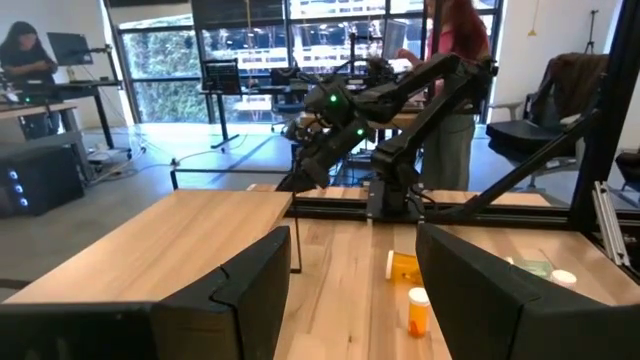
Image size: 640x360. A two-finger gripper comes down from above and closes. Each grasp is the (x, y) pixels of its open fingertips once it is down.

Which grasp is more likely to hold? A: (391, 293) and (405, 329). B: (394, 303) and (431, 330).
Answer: B

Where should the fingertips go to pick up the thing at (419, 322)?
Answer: [[393, 303], [442, 326]]

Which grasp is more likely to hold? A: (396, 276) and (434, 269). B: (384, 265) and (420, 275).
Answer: B

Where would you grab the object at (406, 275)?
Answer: [[376, 272], [421, 271]]

